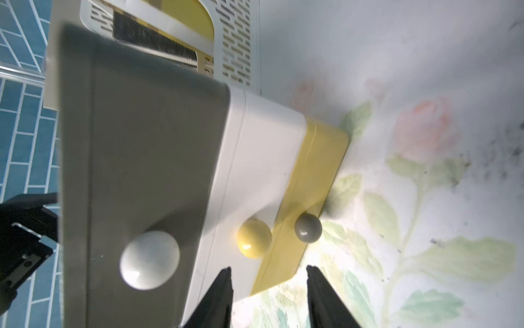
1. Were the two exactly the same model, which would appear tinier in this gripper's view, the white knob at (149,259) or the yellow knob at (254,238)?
the yellow knob
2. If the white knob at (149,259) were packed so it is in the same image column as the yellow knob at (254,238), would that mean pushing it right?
yes
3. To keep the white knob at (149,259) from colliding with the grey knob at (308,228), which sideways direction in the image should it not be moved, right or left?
right
